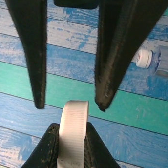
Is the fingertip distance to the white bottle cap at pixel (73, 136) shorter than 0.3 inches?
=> No.
